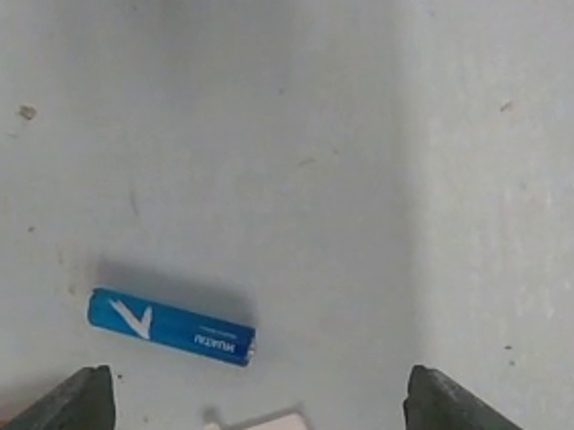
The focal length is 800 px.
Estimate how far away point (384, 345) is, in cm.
20.0
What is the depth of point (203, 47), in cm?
19.4
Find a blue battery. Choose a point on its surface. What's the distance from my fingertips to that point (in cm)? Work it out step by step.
Where the fingertips would meet: pixel (258, 389), depth ≈ 14.9 cm
Blue battery: pixel (171, 331), depth ≈ 20.0 cm
Ahead = object depth - fingertip depth = 20.0 - 14.9 = 5.1 cm
Right of the fingertips ≈ -2.2 cm
Down from the fingertips ≈ -0.9 cm
Distance = sqrt(ahead^2 + right^2 + down^2) = sqrt(5.1^2 + (-2.2)^2 + (-0.9)^2) = 5.6 cm
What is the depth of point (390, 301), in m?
0.20
